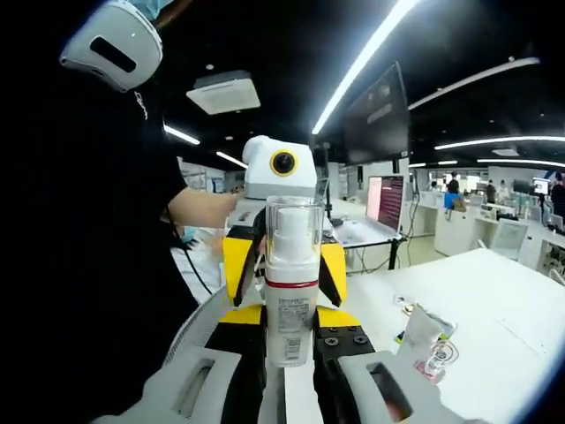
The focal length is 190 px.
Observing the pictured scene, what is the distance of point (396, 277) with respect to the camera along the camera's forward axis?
1.957ft

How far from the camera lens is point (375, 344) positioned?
0.313 m

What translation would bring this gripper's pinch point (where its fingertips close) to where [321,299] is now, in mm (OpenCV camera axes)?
(71, 185, 398)

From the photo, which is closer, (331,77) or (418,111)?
(331,77)

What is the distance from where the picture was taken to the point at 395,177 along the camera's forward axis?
67.8cm

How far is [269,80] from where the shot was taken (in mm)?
2297

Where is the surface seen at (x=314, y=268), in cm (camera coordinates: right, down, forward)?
(1.0, 2.5, 9.3)

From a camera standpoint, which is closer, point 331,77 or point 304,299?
point 304,299

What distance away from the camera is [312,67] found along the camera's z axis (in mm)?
1992

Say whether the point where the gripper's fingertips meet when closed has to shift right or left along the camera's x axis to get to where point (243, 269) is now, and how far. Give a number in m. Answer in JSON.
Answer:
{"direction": "left", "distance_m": 0.045}

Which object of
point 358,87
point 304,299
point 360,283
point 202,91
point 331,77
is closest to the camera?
point 304,299

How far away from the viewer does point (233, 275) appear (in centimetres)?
11.2

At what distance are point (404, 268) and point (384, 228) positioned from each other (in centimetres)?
20.2

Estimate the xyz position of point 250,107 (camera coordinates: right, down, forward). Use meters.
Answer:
(-0.741, -1.874, 2.629)

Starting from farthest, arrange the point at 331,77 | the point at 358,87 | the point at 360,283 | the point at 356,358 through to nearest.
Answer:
the point at 358,87 → the point at 331,77 → the point at 360,283 → the point at 356,358

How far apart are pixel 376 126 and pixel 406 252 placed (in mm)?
2620

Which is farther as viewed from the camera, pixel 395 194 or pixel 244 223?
pixel 395 194

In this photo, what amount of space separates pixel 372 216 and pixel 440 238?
2.437 meters

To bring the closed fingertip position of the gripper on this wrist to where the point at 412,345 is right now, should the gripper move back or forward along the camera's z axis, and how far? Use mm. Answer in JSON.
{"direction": "forward", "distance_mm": 33}

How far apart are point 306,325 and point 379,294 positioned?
1.707 feet

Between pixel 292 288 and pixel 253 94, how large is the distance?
114.65 inches

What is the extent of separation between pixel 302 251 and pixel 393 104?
66.6cm

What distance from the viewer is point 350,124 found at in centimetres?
92.7

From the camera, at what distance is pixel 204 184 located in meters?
5.184

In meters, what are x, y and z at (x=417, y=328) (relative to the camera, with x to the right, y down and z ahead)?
(0.152, 0.135, 0.165)

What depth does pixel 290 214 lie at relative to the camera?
86 millimetres

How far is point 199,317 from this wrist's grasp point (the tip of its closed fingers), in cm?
20.1
